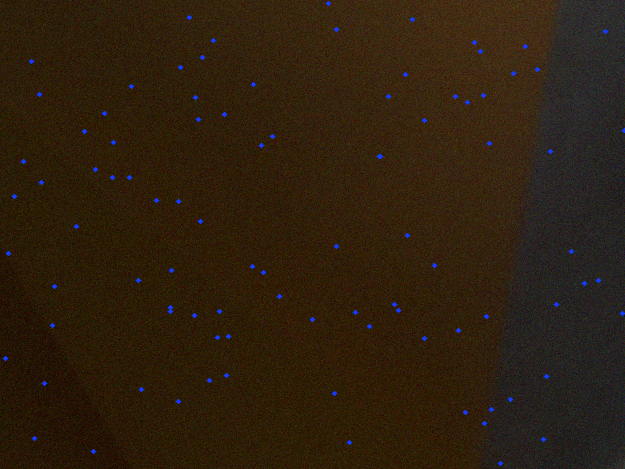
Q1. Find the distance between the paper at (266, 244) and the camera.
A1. 88 millimeters.

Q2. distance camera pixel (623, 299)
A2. 159 millimeters.

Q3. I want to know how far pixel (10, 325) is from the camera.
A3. 71 millimeters.

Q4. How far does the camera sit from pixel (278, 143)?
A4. 86 millimeters.

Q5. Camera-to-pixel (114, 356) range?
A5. 74 millimeters.

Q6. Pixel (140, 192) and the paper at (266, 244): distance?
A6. 18 millimeters.

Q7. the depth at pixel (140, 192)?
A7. 76 millimeters.

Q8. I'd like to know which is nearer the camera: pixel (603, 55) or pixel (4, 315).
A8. Pixel (4, 315).

